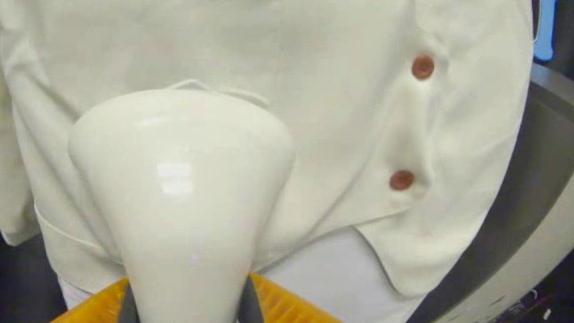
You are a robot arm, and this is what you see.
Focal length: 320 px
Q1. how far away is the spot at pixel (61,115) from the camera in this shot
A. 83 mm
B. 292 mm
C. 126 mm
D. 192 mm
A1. C

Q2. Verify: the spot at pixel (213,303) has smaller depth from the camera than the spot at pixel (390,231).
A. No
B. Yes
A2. B

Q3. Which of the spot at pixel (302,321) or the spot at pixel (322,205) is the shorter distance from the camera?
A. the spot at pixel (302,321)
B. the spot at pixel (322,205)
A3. A

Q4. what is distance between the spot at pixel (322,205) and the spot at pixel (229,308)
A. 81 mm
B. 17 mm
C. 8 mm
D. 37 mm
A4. A

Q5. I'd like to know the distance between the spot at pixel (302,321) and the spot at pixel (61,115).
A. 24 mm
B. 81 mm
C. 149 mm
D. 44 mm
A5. C

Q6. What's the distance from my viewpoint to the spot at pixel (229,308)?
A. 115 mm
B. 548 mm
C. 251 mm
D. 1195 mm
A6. A

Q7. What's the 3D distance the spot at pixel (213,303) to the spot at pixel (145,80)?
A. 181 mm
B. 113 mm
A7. B

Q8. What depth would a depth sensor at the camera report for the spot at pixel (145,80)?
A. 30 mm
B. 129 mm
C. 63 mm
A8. B

